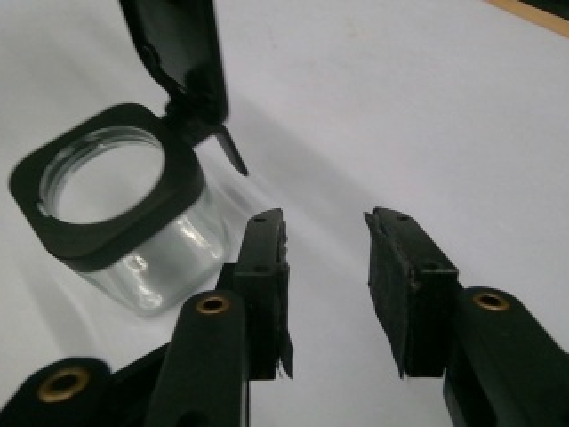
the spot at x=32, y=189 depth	6.8 inches
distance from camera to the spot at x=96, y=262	6.3 inches
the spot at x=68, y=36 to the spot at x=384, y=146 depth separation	4.2 inches
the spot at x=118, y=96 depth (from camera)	13.1 inches
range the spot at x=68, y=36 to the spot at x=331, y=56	10.3 inches
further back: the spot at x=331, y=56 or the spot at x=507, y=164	the spot at x=331, y=56
